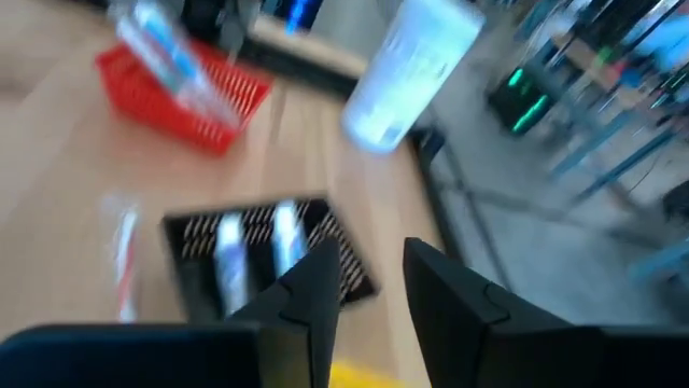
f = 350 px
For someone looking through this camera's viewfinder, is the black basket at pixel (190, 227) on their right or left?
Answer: left
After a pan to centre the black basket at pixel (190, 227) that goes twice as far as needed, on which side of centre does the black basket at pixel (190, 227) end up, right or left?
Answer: right
